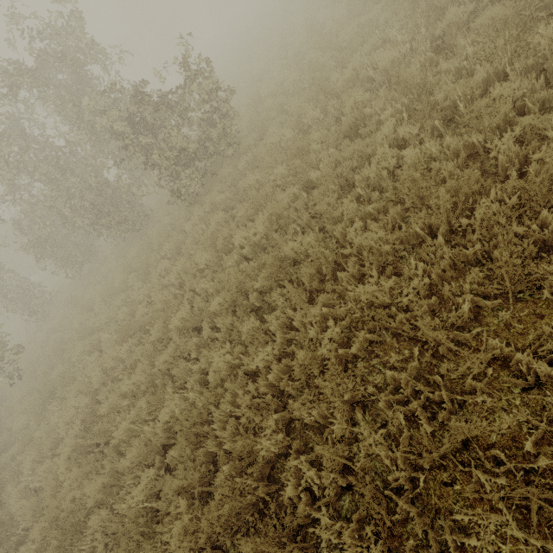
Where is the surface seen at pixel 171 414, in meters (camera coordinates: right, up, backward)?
(-1.87, -2.46, -4.93)

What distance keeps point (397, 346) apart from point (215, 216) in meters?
5.59

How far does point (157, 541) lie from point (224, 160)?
10.2 m

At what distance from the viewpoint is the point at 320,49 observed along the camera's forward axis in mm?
9453

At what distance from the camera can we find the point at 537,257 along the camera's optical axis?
3.00 meters

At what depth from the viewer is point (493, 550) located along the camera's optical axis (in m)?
2.11

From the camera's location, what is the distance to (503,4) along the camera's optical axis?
5.44 metres

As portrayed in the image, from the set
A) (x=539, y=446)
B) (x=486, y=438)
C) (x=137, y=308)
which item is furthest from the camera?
(x=137, y=308)

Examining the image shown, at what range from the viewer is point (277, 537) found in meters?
3.01

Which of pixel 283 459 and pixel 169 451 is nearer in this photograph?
pixel 283 459

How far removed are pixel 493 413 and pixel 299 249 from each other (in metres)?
3.59

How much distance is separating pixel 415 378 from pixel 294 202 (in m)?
4.48

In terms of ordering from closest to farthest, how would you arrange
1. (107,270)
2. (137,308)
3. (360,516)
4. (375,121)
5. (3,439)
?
1. (360,516)
2. (375,121)
3. (137,308)
4. (3,439)
5. (107,270)

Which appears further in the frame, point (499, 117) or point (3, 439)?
point (3, 439)

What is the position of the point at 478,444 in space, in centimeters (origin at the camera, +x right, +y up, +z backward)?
(187, -156, -256)

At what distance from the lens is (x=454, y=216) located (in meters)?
3.27

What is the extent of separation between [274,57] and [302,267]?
12.9 meters

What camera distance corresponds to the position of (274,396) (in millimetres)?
4211

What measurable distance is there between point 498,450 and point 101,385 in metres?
8.63

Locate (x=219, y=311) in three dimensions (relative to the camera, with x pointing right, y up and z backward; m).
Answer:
(-1.20, -0.73, -5.76)

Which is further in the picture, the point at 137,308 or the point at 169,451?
the point at 137,308

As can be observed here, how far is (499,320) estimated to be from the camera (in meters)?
2.93

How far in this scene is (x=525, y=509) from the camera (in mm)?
2205
